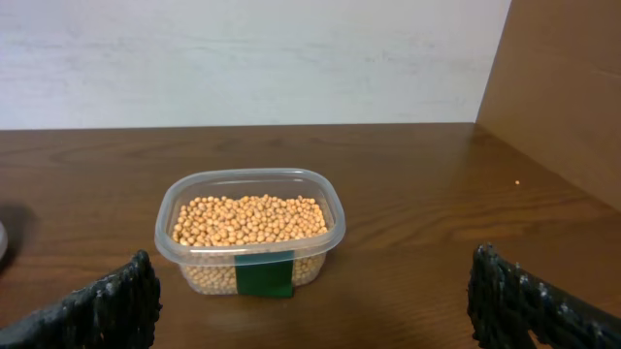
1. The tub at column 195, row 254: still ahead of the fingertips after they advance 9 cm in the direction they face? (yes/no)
yes
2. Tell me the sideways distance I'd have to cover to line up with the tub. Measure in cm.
left 8.4 cm
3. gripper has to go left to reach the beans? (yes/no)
yes
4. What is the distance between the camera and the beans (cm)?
around 27.8 cm
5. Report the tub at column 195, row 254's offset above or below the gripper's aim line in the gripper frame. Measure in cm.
down 8.1 cm
